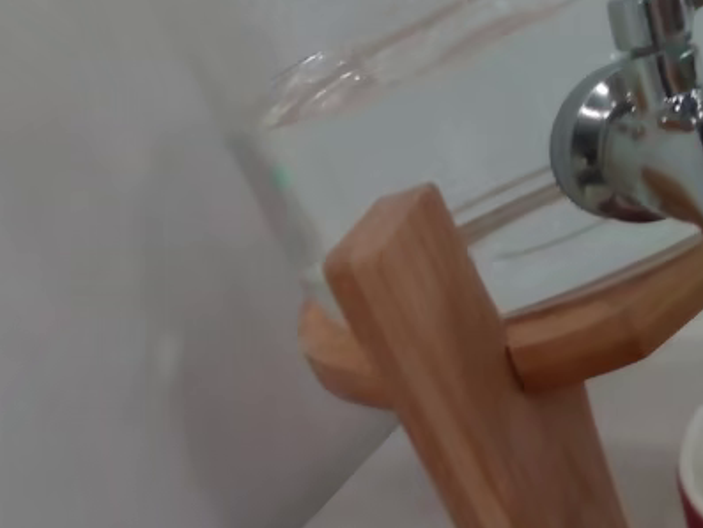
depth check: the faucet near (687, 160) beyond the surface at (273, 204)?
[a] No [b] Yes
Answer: a
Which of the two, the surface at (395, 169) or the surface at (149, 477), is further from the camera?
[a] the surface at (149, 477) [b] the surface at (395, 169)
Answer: a
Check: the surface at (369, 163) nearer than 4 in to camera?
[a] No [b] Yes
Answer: a
